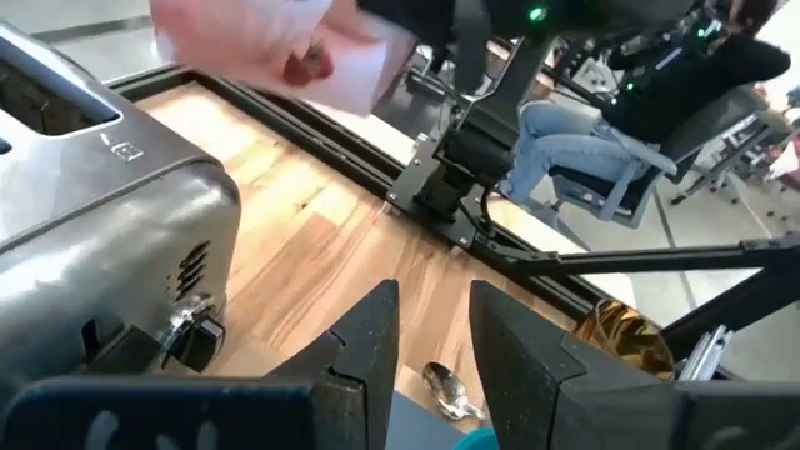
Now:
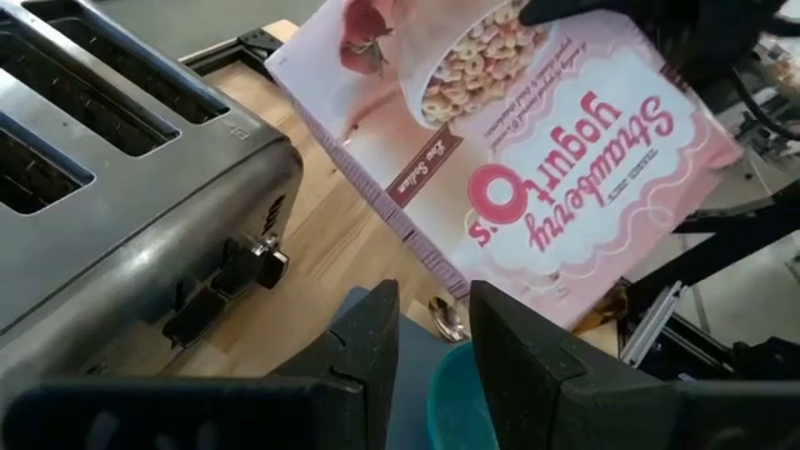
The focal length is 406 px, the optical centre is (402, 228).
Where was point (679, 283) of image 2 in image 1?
[722, 328]
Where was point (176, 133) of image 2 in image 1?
[10, 148]
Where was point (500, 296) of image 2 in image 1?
on the gripper
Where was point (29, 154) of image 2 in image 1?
out of view
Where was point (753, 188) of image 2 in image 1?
[740, 213]
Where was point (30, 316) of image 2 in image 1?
out of view
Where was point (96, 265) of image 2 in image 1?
out of view
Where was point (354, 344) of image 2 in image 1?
on the gripper
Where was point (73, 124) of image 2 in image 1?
out of view
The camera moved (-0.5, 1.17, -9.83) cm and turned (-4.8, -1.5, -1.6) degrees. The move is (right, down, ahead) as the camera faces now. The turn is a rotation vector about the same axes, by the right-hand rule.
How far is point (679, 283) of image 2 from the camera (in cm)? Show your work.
In image 1: (722, 328)
Lens distortion: small
Without the rotation = (722, 328) rotated by (4.8, 1.5, 1.6) degrees = (731, 303)
Shift in x = 731 - 679 = 52 px
Pixels from centre = 731 - 402 = 329 px
Depth = (focal length · move right - pixels from centre · move ahead) / shift = (406 · (-0.5) - 329 · (-9.83)) / 52 = (-203 - (-3234.07)) / 52 = 3031.07 / 52 = 58.3 cm
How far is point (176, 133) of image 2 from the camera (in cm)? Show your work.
In image 1: (10, 148)
Lens distortion: small
Without the rotation = (10, 148) rotated by (4.8, 1.5, 1.6) degrees = (25, 104)
Shift in x = 25 - 176 = -151 px
Pixels from centre = 25 - 402 = -377 px
Depth = (focal length · move right - pixels from centre · move ahead) / shift = (406 · (-0.5) - (-377) · (-9.83)) / (-151) = (-203 - 3705.91) / (-151) = -3908.91 / (-151) = 25.9 cm
